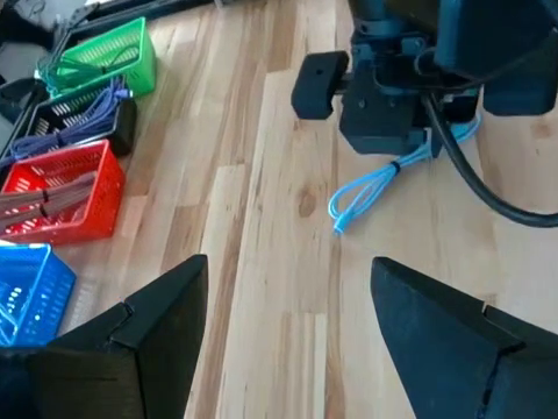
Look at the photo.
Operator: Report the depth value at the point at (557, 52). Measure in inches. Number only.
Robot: 9.8
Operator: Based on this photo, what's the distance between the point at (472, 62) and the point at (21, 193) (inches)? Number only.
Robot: 18.3
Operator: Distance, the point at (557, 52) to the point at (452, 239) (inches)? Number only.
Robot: 5.9
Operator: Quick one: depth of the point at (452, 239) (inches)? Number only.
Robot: 12.8
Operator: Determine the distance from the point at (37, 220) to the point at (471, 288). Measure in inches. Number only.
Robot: 18.8
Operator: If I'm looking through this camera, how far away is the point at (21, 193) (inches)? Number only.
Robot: 16.6
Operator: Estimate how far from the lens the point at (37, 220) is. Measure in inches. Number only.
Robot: 17.7
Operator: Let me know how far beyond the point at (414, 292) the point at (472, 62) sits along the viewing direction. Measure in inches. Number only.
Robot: 3.8
